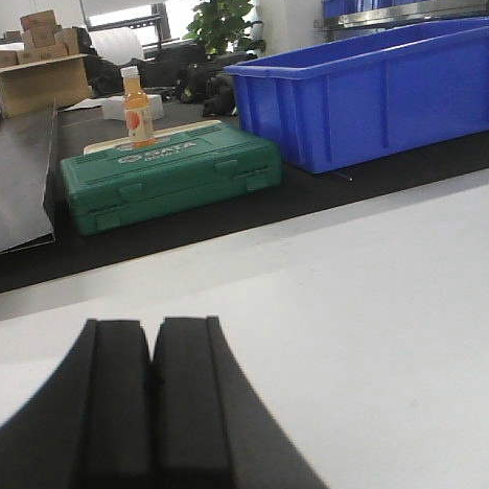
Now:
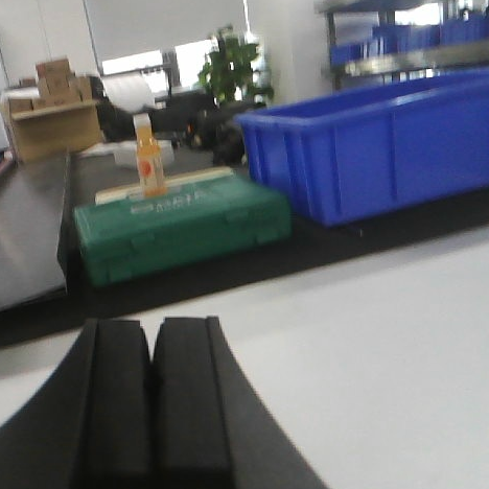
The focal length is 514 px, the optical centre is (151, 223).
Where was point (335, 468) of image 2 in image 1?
[321, 402]
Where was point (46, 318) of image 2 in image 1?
[34, 267]
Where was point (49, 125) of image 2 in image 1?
[35, 79]
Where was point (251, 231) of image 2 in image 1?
[240, 179]
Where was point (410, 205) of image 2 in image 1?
[400, 153]
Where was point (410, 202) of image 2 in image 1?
[400, 149]
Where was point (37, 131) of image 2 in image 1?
[22, 84]
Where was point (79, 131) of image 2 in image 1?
[66, 85]
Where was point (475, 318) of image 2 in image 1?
[462, 260]
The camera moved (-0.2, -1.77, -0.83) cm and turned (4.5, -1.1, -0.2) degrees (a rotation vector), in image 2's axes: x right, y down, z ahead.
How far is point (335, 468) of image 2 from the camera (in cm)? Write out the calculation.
Match in image 1: (321, 402)
Lens distortion: small
Corrected for the turn = (321, 402) rotated by (-4.5, 1.1, 0.2) degrees = (337, 451)
Disparity in y = 451 - 468 = -17 px
Pixels from centre = 451 - 223 = 228 px
Depth = (focal length * move down - pixels from centre * move ahead) / disparity = (514 * (-1.77) - 228 * (-0.83)) / (-17) = (-909.78 - (-189.24)) / (-17) = -720.54 / (-17) = 42.4 cm
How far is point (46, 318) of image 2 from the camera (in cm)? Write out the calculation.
Match in image 1: (34, 267)
Lens distortion: small
Corrected for the turn = (34, 267) rotated by (-4.5, 1.1, 0.2) degrees = (43, 307)
Disparity in y = 307 - 318 = -11 px
Pixels from centre = 307 - 223 = 84 px
Depth = (focal length * move down - pixels from centre * move ahead) / disparity = (514 * (-1.77) - 84 * (-0.83)) / (-11) = (-909.78 - (-69.72)) / (-11) = -840.06 / (-11) = 76.4 cm
